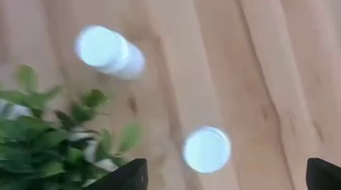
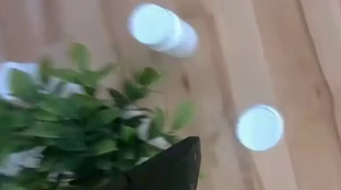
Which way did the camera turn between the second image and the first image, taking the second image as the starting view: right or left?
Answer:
Right.
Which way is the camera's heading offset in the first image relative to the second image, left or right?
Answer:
Right.
